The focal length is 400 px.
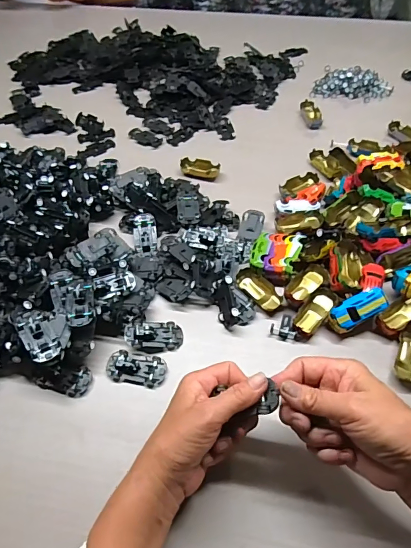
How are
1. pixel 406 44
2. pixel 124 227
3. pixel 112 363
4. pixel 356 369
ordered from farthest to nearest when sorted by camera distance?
1. pixel 406 44
2. pixel 124 227
3. pixel 112 363
4. pixel 356 369

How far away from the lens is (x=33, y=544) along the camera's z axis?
1.158 feet

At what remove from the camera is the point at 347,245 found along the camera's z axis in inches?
19.41

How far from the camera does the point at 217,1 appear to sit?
6.789ft

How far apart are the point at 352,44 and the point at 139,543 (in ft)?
3.34

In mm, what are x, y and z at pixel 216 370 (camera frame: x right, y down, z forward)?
(10, 89, 367)

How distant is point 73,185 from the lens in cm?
56.8

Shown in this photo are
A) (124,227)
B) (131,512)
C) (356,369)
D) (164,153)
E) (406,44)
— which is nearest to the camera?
(131,512)

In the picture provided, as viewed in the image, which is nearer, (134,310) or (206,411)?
(206,411)

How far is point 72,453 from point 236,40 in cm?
88.7

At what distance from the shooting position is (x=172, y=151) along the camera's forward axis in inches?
26.73

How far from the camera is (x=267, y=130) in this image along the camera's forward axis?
2.314 feet

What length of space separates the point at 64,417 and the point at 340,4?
7.287 feet

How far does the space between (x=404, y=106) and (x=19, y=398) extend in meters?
0.79

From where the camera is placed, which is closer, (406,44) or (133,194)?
(133,194)

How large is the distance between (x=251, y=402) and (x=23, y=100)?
0.75 m

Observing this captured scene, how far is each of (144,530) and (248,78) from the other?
77.1 centimetres

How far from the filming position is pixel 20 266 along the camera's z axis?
46.9 centimetres

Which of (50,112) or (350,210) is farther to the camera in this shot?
(50,112)

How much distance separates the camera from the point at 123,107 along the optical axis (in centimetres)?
75.2

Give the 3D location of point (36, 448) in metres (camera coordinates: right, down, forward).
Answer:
(-0.170, 0.176, 0.399)

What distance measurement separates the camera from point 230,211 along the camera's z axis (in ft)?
1.87

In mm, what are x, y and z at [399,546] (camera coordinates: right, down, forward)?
(164, 231, 335)
